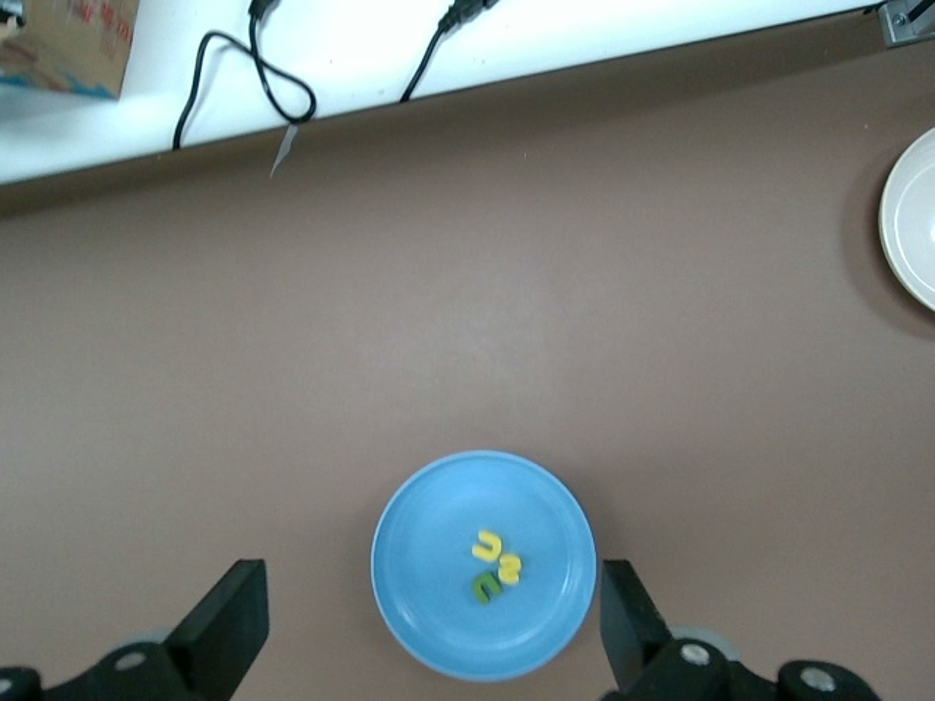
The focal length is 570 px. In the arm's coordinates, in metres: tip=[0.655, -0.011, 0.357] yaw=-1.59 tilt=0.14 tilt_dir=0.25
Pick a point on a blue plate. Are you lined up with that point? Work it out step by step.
Blue plate: at (465, 495)
Going straight down, the gripper lands at: (476, 440)
Gap right in the picture ≈ -0.011 m
Gap up in the picture ≈ -0.049 m
Picture right, in the arm's axes = (cos(yaw), sin(yaw)) = (cos(-1.59), sin(-1.59)) = (-0.019, -1.000)
Picture up, in the arm's axes = (-sin(yaw), cos(yaw)) = (1.000, -0.019)
Move = gap right × picture right + gap up × picture up = -0.011 × (-0.019, -1.000) + (-0.049) × (1.000, -0.019) = (-0.049, 0.012) m
New position = tip + move = (0.655, -0.011) + (-0.049, 0.012) = (0.606, 0.001) m
Length of the move = √((-0.049)² + 0.012²) = 0.050 m
Lined up (within 0.02 m)? 0.050 ≥ 0.02, so no
